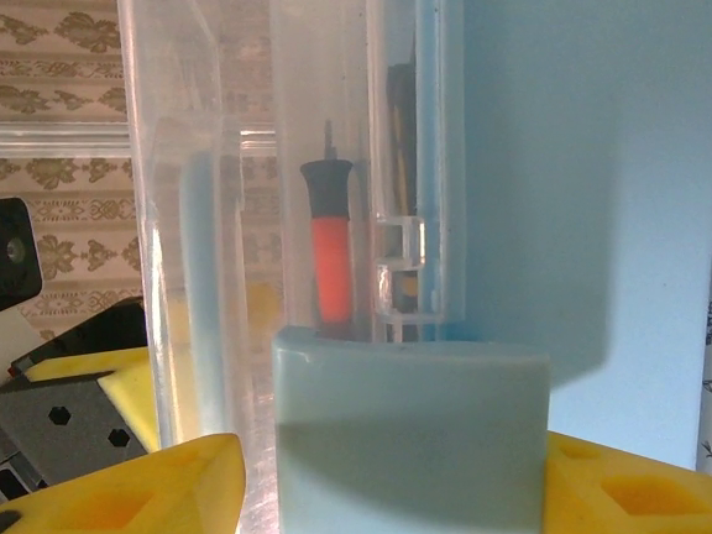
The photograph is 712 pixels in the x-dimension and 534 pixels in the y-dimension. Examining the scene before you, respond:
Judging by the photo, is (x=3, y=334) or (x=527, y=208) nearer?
(x=527, y=208)

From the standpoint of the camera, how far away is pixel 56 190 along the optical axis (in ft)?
2.432

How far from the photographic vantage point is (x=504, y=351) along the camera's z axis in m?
0.076

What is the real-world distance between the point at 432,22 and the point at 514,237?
45 mm

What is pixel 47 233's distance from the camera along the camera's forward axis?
2.390ft

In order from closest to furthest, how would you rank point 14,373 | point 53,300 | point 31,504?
point 31,504 < point 14,373 < point 53,300

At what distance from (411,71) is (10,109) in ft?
2.638

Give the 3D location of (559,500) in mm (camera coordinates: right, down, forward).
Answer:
(31, 35, 71)

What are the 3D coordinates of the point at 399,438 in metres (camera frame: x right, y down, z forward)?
(0.007, 0.028, 0.078)

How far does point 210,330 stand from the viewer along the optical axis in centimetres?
10.3

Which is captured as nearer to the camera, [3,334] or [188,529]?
[188,529]

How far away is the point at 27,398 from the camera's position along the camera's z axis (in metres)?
0.134

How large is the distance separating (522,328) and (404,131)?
0.049 m

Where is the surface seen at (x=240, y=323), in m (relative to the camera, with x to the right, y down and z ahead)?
(-0.025, 0.012, 0.104)

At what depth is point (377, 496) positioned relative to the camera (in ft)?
0.258

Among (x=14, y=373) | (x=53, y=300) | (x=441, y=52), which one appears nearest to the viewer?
(x=441, y=52)

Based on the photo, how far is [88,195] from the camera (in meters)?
0.748

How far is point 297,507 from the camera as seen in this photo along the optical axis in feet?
0.270

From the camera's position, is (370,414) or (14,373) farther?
(14,373)

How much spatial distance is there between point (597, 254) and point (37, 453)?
156 mm

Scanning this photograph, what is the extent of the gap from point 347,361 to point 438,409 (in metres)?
0.016

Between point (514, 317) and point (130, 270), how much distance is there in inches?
29.07

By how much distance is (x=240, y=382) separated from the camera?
106mm
